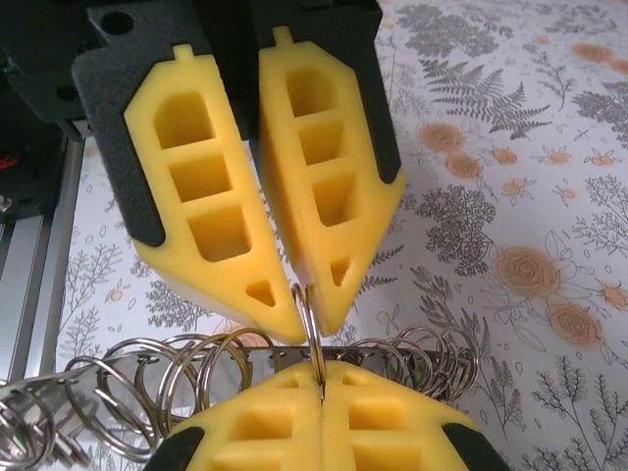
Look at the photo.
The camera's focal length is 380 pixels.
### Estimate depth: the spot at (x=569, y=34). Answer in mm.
It's about 452 millimetres away.

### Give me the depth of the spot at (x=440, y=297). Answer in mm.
It's 249 millimetres away.

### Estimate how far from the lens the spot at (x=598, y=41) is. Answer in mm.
437 millimetres.

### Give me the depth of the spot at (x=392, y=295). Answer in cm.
Approximately 25.2 centimetres.

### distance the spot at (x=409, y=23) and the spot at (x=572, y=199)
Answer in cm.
~32.3 centimetres

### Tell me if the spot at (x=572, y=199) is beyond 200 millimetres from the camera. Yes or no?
Yes.

